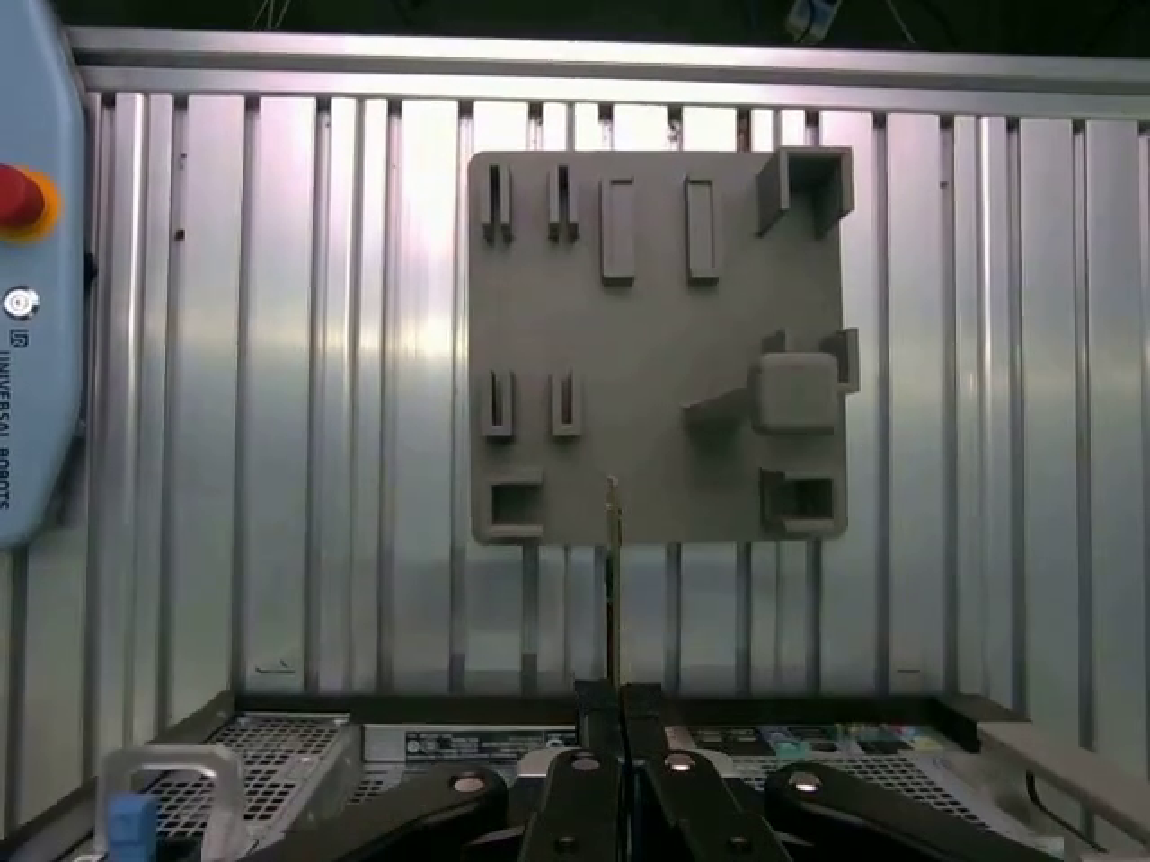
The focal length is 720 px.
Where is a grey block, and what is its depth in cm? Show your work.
Position in the image: (636, 297)
Opposite edges: (660, 153), (665, 541)
Apparent size = √((665 - 660)² + (541 - 153)²) = 388 px
True size ≈ 21.6 cm
Depth = focal length × true size / apparent size = 720 × 21.6 / 388 = 40.1 cm
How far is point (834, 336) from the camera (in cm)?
37.3
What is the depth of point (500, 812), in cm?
10.8
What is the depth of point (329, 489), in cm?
39.1
